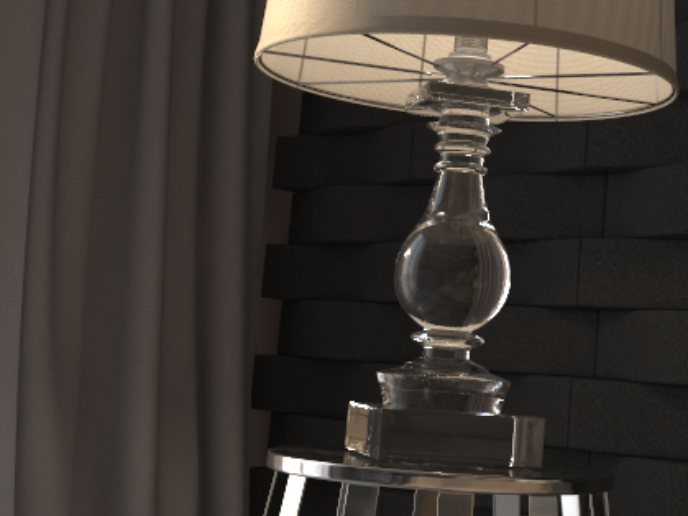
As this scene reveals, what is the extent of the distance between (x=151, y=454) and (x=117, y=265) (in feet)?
1.09

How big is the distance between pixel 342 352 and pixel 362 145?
1.20ft

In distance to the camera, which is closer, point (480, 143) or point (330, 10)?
point (330, 10)

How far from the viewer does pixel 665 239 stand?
6.47 feet

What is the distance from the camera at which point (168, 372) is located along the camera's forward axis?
8.41 ft

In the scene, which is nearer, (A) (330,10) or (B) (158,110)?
(A) (330,10)

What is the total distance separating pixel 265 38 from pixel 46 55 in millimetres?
1019

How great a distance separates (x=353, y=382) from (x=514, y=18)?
1228 mm

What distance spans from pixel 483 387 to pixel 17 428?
44.6 inches

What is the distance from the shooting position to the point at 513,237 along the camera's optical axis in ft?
7.16

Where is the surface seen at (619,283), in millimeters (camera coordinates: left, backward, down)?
(-386, -2008, 37)

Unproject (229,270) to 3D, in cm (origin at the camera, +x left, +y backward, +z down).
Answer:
(20, -264, 2)

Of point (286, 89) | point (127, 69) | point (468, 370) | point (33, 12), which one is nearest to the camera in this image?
point (468, 370)

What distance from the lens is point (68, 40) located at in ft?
8.19

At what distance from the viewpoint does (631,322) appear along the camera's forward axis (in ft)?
6.57

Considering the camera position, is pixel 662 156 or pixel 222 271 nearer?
pixel 662 156

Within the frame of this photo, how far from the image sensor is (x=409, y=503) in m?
2.31

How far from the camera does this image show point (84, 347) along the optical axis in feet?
8.41

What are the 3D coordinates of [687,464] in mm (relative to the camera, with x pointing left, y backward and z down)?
(-447, -1881, 270)

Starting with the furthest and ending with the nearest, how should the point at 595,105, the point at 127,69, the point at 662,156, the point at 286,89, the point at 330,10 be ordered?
the point at 286,89 → the point at 127,69 → the point at 662,156 → the point at 595,105 → the point at 330,10

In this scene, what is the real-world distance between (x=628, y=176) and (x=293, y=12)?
759 millimetres

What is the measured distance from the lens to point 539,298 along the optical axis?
214 centimetres

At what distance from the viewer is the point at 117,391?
2.49 meters
